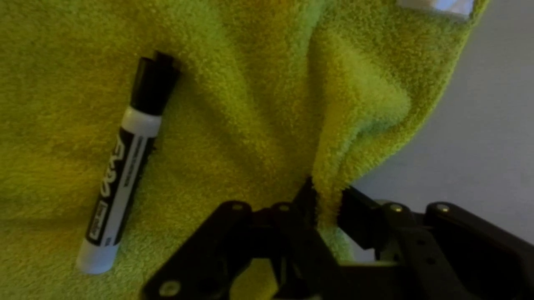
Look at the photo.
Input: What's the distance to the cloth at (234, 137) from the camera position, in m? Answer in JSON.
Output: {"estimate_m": 0.158}
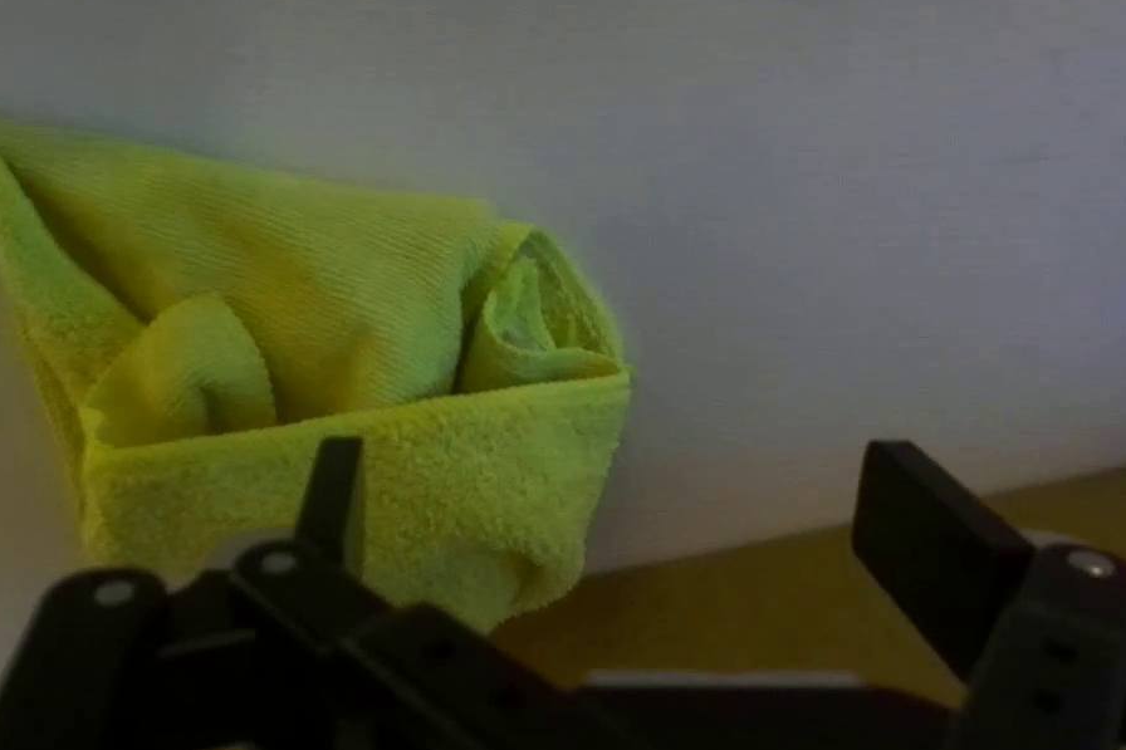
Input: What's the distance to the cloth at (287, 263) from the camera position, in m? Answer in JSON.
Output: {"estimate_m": 0.226}
